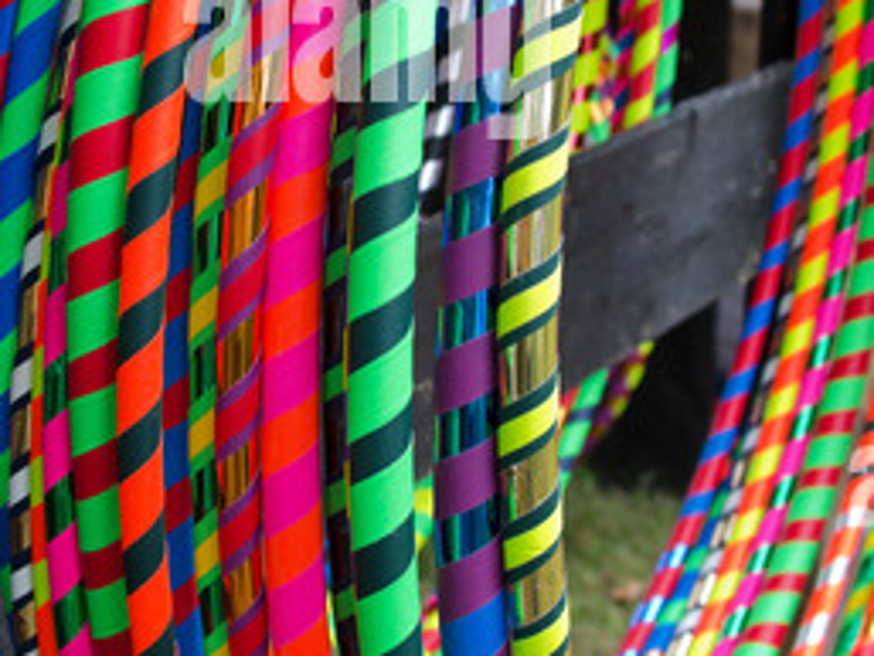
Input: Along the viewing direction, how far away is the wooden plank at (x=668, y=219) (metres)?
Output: 1.28 metres
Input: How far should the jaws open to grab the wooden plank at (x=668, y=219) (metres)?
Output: 0.10 metres
